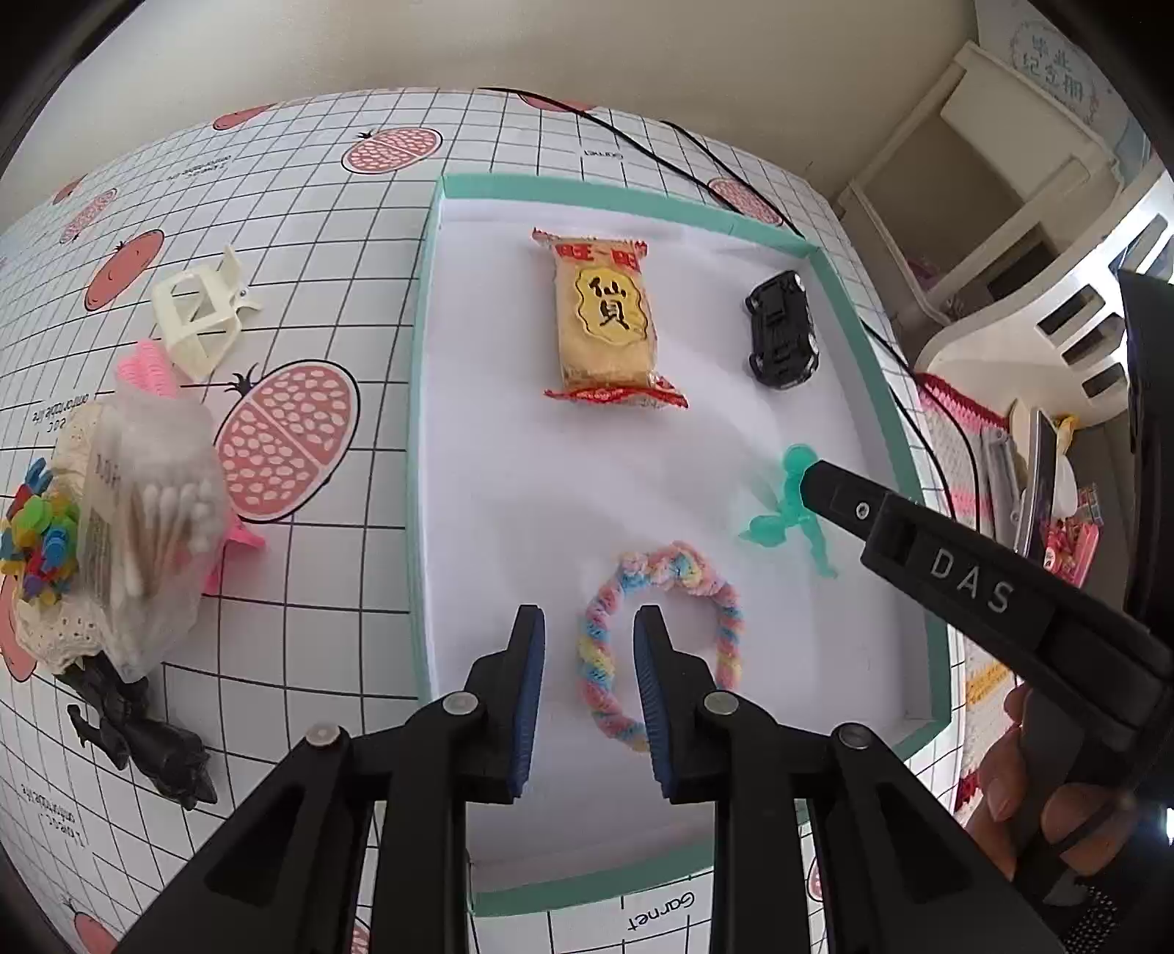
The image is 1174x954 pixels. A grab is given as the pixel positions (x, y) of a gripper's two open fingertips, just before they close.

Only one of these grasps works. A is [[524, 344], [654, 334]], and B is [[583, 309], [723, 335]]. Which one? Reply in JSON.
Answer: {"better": "A", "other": "finger_hits_object"}

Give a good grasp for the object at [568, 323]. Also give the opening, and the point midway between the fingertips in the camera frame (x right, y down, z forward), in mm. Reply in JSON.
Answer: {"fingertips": [[509, 341], [670, 349]], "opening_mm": 71, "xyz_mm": [4, -68, 181]}

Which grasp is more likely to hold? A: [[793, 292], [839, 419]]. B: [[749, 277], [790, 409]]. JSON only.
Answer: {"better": "B", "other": "misses"}

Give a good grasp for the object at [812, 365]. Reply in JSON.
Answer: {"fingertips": [[748, 279], [792, 408]]}

